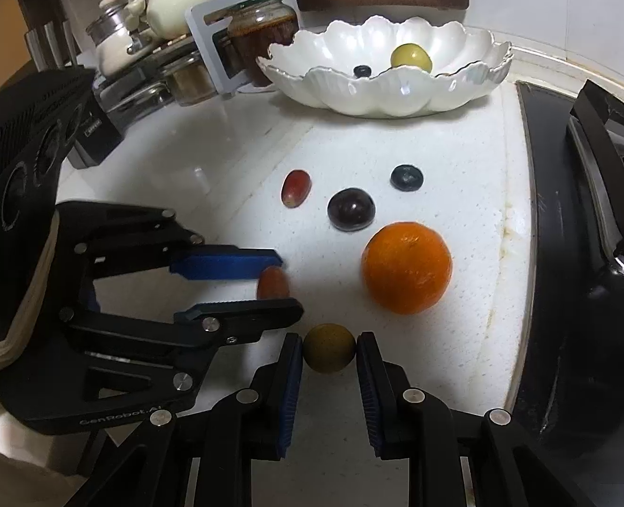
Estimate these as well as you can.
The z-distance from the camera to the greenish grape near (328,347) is eleven centimetres.
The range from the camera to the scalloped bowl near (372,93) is twenty centimetres.
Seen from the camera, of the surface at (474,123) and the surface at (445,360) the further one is the surface at (474,123).
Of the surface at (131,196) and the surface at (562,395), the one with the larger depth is the surface at (131,196).
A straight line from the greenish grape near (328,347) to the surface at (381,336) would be four centimetres long.
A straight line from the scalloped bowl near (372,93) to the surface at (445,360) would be twenty centimetres long.
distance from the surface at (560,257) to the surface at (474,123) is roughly sixteen centimetres
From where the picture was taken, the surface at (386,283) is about thirteen centimetres away.
